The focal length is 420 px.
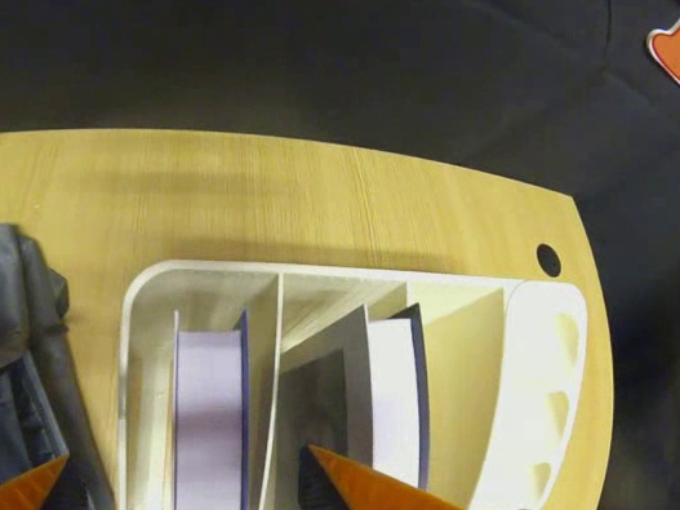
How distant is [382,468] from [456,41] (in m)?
0.37

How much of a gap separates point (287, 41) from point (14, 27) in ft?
0.78

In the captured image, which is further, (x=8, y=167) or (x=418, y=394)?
(x=8, y=167)

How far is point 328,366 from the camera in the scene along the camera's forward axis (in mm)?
215

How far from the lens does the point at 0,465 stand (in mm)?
209

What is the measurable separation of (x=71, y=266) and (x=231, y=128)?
26.5 centimetres

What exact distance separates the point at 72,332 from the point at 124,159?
9.19 inches

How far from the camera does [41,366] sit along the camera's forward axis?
261 millimetres

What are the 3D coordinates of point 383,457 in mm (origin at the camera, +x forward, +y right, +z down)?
(160, 26, 95)

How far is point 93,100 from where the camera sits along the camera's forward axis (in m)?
0.36

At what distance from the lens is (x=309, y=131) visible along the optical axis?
1.623 ft

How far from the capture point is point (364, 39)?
322 millimetres

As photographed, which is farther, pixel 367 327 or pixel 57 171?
pixel 57 171

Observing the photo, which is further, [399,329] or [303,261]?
[303,261]

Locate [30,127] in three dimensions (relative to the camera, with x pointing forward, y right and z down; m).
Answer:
(0.384, -0.357, -0.196)

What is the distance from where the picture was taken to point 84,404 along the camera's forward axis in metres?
0.29

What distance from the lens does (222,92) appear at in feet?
1.28

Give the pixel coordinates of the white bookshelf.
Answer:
(541, 387)
